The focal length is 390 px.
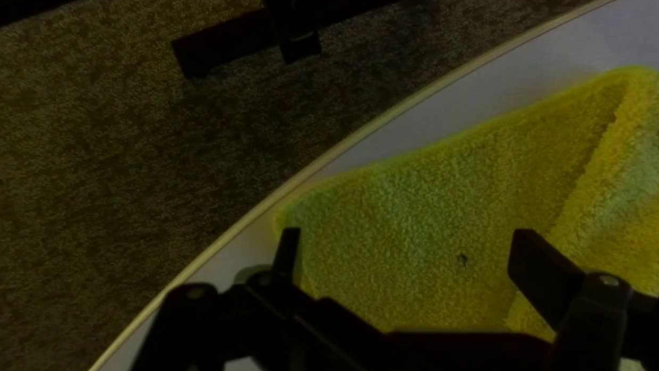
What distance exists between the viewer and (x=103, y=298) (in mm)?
956

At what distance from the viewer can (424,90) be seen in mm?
180

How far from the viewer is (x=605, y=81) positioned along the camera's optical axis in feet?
0.576

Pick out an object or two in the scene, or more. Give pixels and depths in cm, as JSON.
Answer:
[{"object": "carpet", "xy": [99, 179], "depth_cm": 89.4}]

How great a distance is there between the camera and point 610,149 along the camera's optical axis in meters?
0.179

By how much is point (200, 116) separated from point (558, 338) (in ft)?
2.911

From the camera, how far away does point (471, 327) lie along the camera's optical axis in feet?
0.645

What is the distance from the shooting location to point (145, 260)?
0.943m

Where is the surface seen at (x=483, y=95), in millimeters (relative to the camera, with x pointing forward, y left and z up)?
(177, -70, 41)

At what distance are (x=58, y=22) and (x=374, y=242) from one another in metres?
0.951

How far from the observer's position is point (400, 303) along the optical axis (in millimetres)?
191

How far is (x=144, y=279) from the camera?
3.131 feet

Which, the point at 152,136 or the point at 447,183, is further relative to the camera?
the point at 152,136

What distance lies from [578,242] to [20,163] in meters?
1.064

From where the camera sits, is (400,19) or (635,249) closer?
(635,249)

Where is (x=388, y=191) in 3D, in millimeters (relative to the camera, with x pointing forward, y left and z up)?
(177, -27, -3)

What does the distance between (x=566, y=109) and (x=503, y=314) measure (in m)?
0.104
